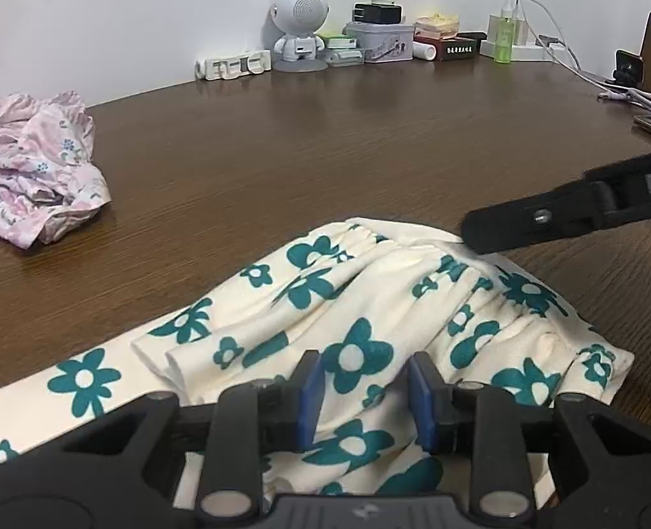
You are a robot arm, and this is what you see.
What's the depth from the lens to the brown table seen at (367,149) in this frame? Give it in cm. 38.6cm
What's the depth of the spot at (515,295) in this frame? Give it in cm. 17.7cm
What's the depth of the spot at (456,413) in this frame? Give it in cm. 10.1cm
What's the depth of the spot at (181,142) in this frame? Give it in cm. 41.1cm
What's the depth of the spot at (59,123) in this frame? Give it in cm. 30.7cm
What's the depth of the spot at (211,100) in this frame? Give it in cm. 53.3cm
